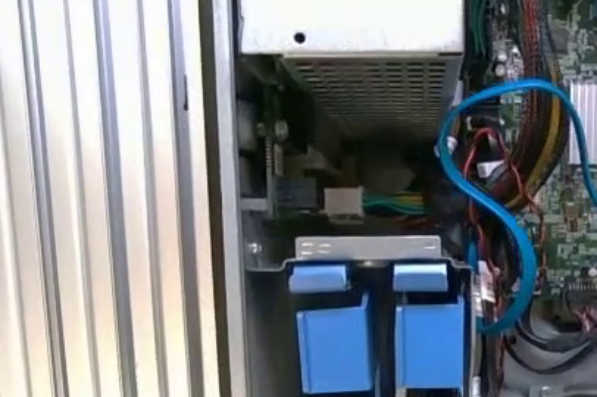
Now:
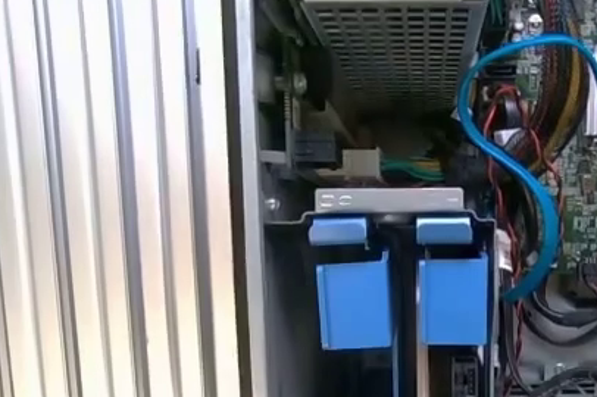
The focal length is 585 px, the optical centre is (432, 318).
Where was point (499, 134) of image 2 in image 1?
[482, 166]
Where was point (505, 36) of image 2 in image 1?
[487, 68]
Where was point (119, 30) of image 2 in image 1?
[107, 58]
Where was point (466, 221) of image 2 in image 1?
[443, 269]
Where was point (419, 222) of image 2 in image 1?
[397, 270]
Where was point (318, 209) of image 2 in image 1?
[298, 256]
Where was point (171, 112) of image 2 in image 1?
[159, 140]
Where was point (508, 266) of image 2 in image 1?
[490, 298]
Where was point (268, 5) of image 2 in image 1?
[248, 59]
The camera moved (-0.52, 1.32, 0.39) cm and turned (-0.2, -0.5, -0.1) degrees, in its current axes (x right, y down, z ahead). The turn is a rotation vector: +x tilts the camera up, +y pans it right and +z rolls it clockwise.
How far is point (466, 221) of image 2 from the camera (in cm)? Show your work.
Match in image 1: (443, 269)
Lens distortion: small
With the camera's turn undone = (443, 269) rotated by (0.2, 0.5, 0.1) degrees = (448, 267)
Parallax in y = 267 - 221 = 46 px
Pixels from centre = 267 - 318 = -51 px
Depth = (focal length * move down - pixels from centre * move ahead) / parallax = (585 * 1.32 - (-51) * 0.39) / 46 = (772.2 - (-19.89)) / 46 = 792.09 / 46 = 17.2 cm
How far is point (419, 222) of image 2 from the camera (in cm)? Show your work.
Match in image 1: (397, 270)
Lens distortion: small
With the camera's turn undone = (397, 270) rotated by (0.2, 0.5, 0.1) degrees = (402, 268)
Parallax in y = 268 - 222 = 46 px
Pixels from centre = 268 - 318 = -50 px
Depth = (focal length * move down - pixels from centre * move ahead) / parallax = (585 * 1.32 - (-50) * 0.39) / 46 = (772.2 - (-19.5)) / 46 = 791.7 / 46 = 17.2 cm
